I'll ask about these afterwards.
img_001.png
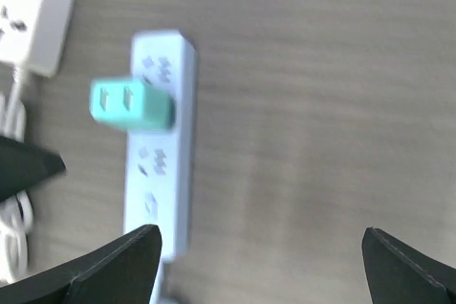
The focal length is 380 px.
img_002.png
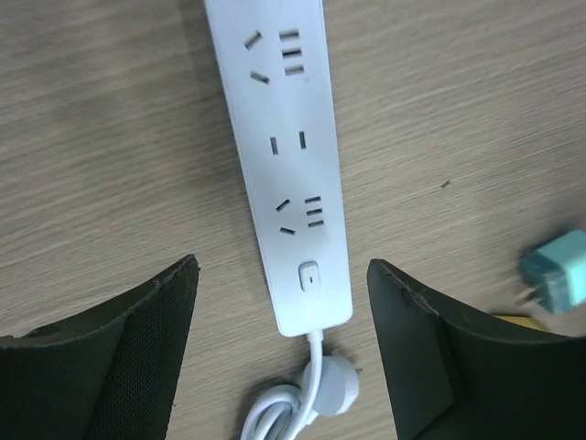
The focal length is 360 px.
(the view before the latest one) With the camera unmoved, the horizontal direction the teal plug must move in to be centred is right.
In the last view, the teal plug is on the right.
